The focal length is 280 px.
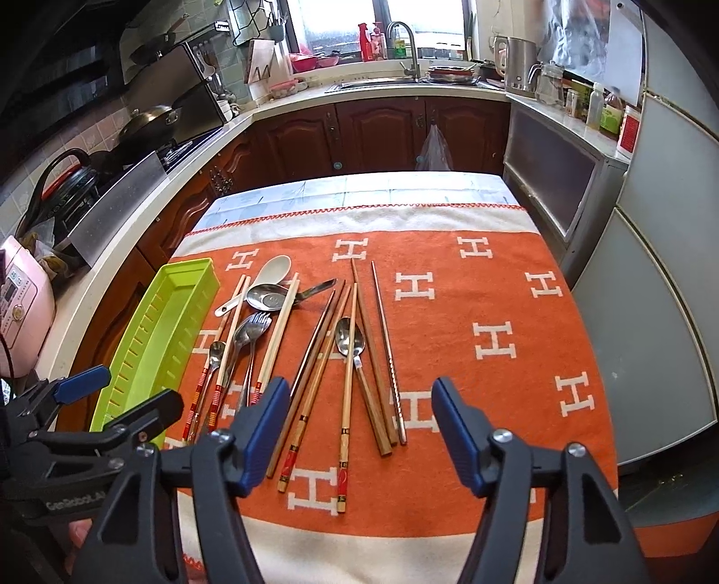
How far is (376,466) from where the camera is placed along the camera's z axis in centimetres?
20.8

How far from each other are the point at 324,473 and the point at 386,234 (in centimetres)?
31.6

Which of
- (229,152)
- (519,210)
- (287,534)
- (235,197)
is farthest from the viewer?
(229,152)

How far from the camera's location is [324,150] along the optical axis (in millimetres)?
1030

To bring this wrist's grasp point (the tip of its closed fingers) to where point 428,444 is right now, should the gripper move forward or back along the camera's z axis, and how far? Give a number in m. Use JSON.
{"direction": "forward", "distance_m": 0.084}

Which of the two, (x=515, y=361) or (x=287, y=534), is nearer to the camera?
(x=287, y=534)

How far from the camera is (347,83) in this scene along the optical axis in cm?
106.4

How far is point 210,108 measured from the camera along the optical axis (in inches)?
29.00

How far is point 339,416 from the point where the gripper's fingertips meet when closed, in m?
0.129

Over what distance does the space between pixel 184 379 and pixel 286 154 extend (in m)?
1.083

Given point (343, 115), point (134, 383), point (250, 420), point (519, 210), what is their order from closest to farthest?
point (250, 420) → point (134, 383) → point (519, 210) → point (343, 115)

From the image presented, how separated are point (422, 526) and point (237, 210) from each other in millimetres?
601

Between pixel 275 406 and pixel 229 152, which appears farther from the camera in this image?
pixel 229 152

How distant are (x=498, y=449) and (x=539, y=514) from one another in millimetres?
197

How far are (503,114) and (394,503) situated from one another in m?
1.294

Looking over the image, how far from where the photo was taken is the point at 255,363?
0.286m

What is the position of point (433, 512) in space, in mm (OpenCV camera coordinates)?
(60, 167, 175)

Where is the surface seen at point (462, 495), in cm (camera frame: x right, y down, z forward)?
(8.5, 15.5, 18.0)

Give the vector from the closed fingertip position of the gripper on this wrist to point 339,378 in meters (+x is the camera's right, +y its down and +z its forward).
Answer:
(-0.022, 0.031, 0.135)

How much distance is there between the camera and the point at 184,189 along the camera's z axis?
22.39 inches

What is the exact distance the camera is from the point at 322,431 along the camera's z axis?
233 mm

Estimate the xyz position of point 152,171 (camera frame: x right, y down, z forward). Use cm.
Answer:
(-52.2, -34.6, 47.5)

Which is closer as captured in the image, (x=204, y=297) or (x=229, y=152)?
(x=204, y=297)

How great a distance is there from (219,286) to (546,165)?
0.989 meters

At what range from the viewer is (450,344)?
270 mm

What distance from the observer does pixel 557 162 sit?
23.55 inches

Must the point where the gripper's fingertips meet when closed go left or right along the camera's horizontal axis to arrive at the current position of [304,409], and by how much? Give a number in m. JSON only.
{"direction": "left", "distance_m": 0.054}
